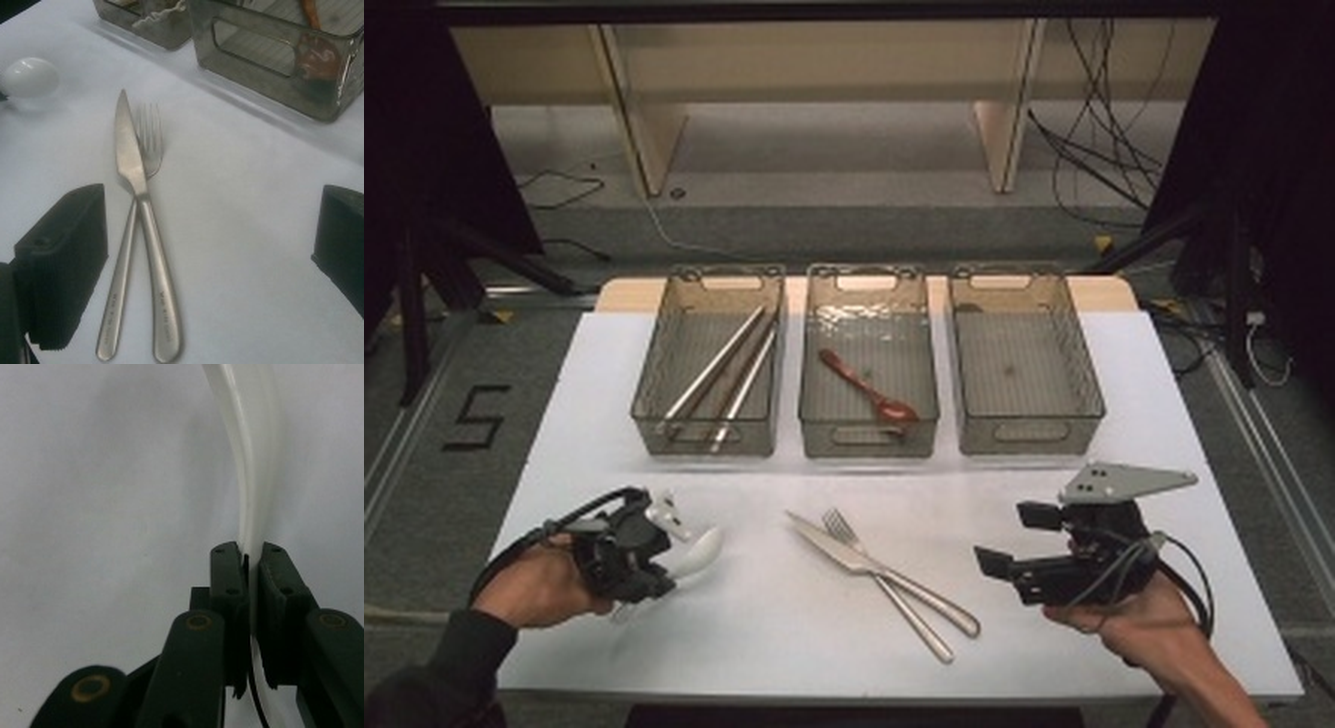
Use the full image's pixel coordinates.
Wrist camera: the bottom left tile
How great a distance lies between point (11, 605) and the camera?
0.427ft

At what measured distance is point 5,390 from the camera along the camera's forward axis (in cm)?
12.7

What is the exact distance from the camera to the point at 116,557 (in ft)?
0.409

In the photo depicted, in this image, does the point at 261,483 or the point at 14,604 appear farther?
the point at 14,604

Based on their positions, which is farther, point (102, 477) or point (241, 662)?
point (102, 477)

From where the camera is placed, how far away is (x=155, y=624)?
12.4 cm

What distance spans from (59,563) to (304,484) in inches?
3.71

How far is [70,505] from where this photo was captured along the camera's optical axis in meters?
0.126

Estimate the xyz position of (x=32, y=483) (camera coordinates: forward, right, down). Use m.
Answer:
(0.127, -0.054, -0.023)

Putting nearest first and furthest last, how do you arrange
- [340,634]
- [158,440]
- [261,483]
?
1. [340,634]
2. [261,483]
3. [158,440]

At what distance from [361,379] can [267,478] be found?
0.054 meters

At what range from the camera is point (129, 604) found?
0.125 m

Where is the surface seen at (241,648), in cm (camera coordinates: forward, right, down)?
(7.4, 1.4, 2.3)

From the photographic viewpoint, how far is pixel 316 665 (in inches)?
2.35

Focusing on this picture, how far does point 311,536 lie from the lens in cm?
11.5

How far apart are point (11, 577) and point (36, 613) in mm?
17

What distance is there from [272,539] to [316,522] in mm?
22
